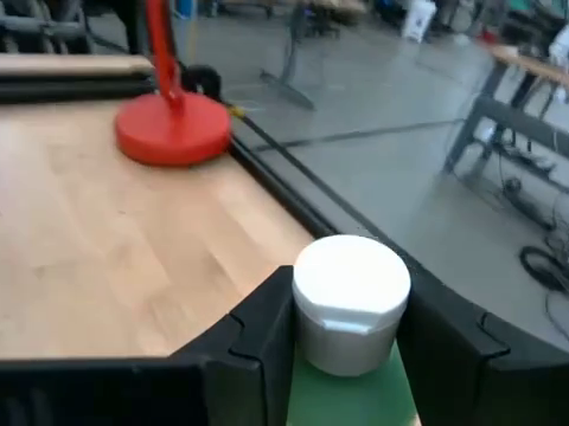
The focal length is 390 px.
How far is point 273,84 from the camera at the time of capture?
10.170 ft

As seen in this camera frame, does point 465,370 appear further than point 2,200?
No

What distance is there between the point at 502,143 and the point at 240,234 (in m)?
2.424

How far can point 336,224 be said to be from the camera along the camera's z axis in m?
0.424

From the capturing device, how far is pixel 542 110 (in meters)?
2.160

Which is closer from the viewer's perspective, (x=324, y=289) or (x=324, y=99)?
(x=324, y=289)

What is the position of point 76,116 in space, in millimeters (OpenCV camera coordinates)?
(-281, -131, 535)

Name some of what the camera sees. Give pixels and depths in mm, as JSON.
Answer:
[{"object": "green bottle", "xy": [351, 397], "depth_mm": 92}]

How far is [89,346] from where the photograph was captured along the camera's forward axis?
11.13 inches

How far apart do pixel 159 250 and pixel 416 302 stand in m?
0.324

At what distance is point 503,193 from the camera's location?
2356 mm

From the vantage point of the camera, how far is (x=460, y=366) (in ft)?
0.208

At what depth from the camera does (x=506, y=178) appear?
2493 millimetres

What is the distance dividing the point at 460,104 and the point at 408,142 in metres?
1.275

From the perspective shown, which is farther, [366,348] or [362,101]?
[362,101]

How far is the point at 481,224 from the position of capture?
6.701 feet

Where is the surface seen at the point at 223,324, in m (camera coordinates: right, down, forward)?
(-0.011, 0.020, 0.070)

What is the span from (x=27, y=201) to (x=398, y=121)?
293.0 cm
